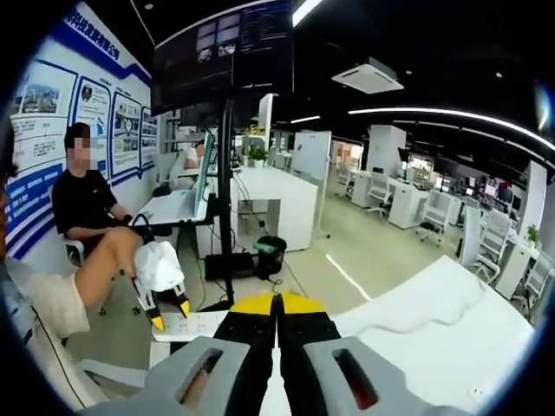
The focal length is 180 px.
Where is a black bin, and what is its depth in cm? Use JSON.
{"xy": [270, 262], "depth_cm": 159.4}
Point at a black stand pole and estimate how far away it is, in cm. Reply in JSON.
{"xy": [226, 129], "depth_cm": 59.9}
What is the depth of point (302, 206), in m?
1.84
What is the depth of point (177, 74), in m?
0.44
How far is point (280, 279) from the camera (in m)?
1.56
